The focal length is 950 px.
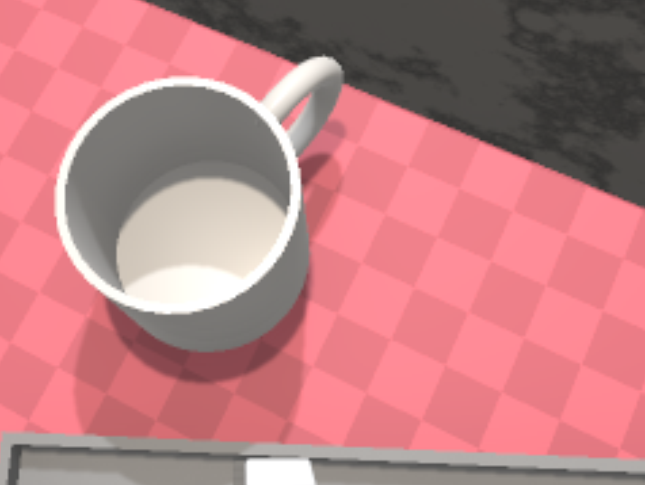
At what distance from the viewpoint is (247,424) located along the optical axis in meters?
0.35

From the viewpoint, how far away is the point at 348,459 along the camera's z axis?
0.33 metres

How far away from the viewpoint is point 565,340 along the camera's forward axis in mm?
352

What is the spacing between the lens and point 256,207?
1.191 ft

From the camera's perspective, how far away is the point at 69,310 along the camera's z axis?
35.8cm

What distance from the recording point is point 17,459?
1.110 ft

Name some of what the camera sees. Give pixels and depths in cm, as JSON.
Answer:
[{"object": "mug", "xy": [196, 204], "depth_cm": 36.4}]

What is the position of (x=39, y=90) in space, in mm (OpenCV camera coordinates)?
(-118, -63, 382)

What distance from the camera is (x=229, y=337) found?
331 millimetres

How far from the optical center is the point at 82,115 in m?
0.38
